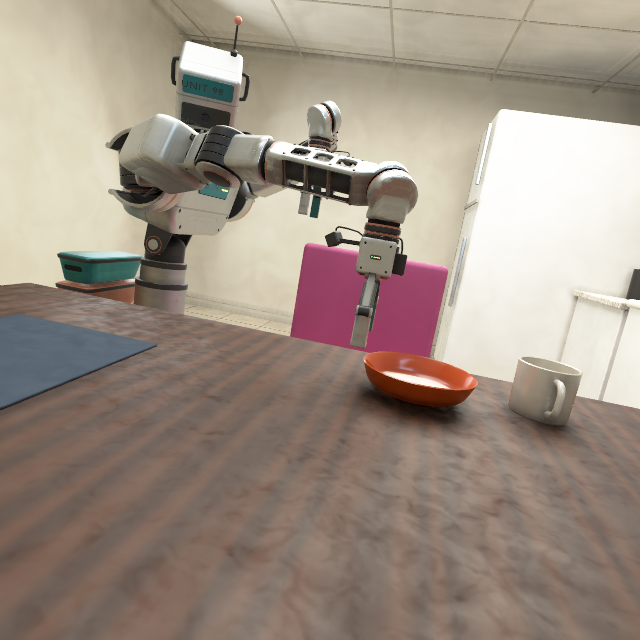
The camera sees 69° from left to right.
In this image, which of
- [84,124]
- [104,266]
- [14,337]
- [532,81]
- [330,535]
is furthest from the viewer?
[532,81]

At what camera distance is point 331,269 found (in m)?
1.606

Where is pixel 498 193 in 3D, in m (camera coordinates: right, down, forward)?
(1.335, -0.946, 3.479)

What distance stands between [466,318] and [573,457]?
10.260ft

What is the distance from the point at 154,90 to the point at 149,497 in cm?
461.9

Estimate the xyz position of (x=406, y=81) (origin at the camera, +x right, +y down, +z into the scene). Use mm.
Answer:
(813, -2242, 4373)

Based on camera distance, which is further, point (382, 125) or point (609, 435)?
point (382, 125)

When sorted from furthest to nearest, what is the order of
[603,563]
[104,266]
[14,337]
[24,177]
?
[24,177]
[104,266]
[14,337]
[603,563]

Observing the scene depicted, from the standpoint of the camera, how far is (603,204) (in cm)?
336.6

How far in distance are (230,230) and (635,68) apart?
3789 millimetres

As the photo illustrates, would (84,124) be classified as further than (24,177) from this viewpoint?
Yes

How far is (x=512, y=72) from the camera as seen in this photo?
162.97 inches

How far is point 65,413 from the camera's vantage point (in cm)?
52.5

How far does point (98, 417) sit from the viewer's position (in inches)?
20.82

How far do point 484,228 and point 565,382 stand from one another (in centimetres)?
302.5

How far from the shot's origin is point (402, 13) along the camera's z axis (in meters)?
3.418

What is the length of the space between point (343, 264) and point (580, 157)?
2.688 meters

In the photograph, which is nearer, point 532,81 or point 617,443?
point 617,443

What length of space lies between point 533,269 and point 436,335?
1366 millimetres

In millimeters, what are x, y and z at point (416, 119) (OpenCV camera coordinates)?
(915, -1901, 4410)

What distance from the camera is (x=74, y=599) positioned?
290 millimetres

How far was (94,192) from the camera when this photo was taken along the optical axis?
12.115 ft

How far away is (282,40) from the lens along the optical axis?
4.302 metres
